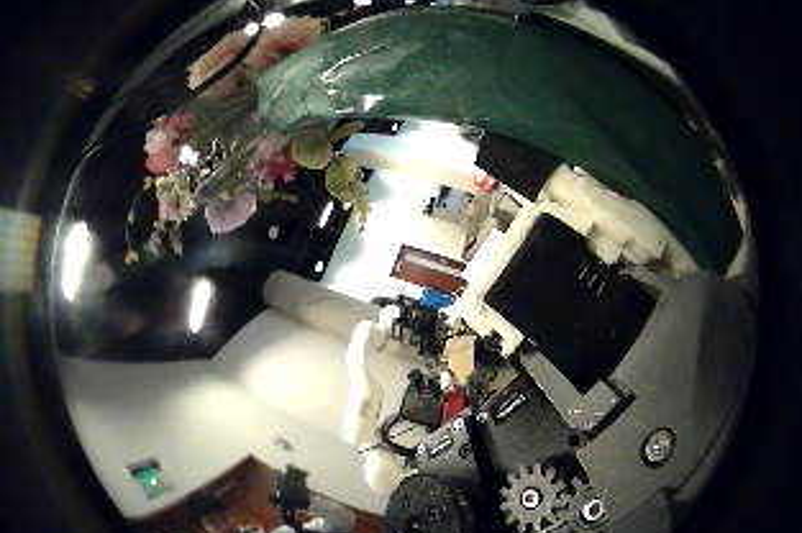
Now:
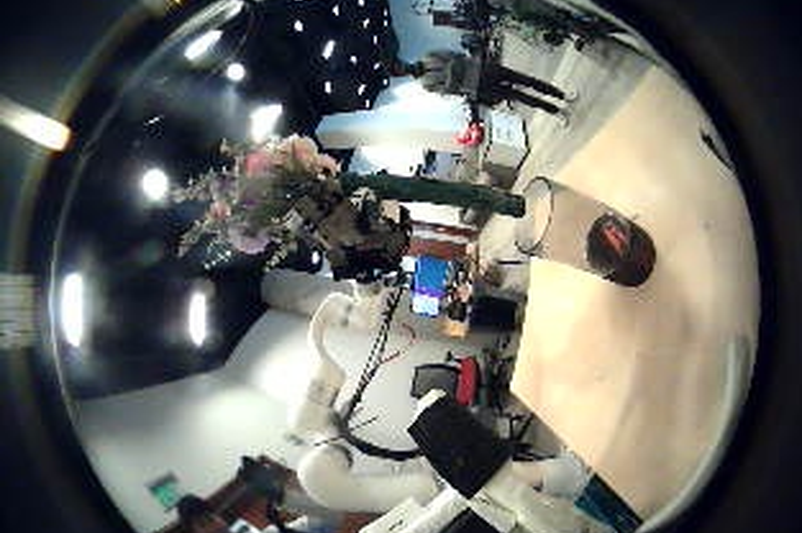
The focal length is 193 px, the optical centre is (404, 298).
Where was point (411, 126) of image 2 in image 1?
[431, 159]
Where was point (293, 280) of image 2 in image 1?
[296, 286]
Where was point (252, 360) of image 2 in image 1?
[244, 356]
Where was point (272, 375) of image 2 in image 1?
[262, 376]
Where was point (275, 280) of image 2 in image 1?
[278, 283]
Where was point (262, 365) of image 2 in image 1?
[253, 364]
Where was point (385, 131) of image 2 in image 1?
[406, 158]
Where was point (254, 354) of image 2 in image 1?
[247, 352]
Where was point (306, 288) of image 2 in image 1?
[310, 296]
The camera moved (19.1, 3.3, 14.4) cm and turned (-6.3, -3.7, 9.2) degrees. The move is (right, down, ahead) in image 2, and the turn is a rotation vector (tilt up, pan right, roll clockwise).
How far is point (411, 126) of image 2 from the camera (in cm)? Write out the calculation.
Same point in image 1: (431, 159)
Lens distortion: too large to triangulate
Depth by eye: about 272.6 cm
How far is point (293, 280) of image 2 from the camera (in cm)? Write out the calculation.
Same point in image 1: (296, 286)
Lens distortion: too large to triangulate
Depth by eye: about 261.4 cm
